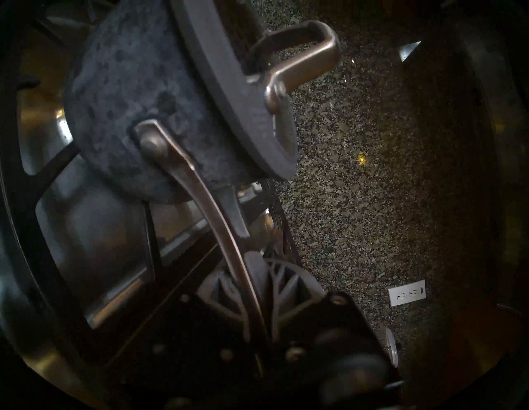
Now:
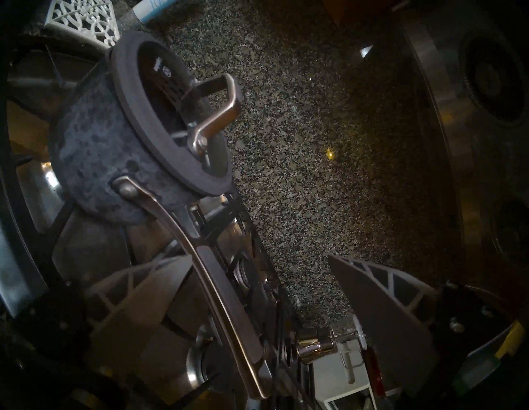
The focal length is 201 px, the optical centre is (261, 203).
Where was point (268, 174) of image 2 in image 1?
[306, 164]
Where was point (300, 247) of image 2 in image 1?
[333, 249]
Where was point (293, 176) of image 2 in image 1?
[333, 169]
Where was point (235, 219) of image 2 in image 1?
[266, 210]
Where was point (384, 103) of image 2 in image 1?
[437, 97]
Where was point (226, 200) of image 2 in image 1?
[259, 188]
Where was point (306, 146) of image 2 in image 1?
[351, 136]
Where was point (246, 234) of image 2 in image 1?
[277, 228]
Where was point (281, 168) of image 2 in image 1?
[321, 159]
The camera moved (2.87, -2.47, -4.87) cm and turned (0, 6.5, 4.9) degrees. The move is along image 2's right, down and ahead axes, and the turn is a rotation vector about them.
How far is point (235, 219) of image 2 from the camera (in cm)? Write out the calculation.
In image 1: (266, 210)
Lens distortion: small
Corrected for the turn = (266, 210) rotated by (0, -6.5, -4.9) degrees = (244, 211)
Parallax in x = 244 - 235 = 9 px, too small to triangulate
Depth by eye ≈ 47.0 cm
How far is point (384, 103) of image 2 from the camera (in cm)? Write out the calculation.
In image 1: (437, 97)
Lens distortion: too large to triangulate
Depth by eye ≈ 50.1 cm
